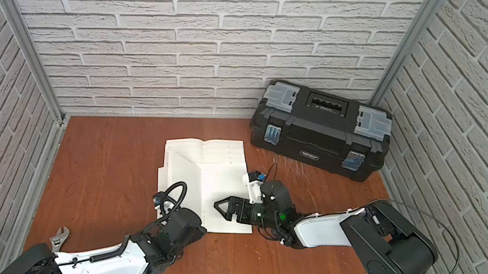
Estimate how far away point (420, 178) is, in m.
0.963
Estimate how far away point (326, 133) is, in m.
0.959
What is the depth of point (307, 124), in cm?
98.0
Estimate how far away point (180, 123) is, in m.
1.212
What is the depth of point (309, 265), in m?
0.880
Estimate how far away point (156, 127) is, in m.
1.205
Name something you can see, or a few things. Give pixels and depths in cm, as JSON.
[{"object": "black grey toolbox", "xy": [345, 138], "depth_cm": 94.6}]
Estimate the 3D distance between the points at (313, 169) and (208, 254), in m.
0.462
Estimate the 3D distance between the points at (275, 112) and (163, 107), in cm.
44.7
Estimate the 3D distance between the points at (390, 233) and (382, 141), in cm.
46.0
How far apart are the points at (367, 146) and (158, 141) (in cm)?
67.4
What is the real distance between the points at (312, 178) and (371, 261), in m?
0.573
